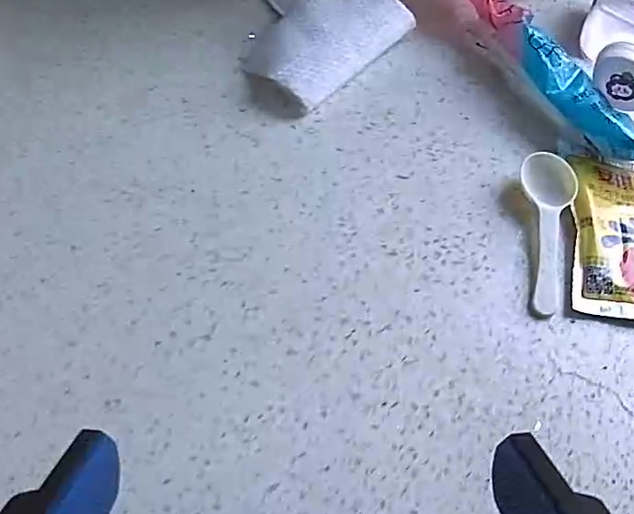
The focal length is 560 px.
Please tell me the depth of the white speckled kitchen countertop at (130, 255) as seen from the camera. Somewhere near 23.1cm.
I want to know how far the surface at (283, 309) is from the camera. I'd estimate 22.1cm.
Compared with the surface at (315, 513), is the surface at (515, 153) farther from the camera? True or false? True.
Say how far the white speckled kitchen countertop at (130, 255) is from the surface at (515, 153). 19.3cm or so.
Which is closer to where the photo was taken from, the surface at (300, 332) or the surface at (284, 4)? The surface at (300, 332) is nearer the lens.
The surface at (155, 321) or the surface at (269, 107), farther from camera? Probably the surface at (269, 107).
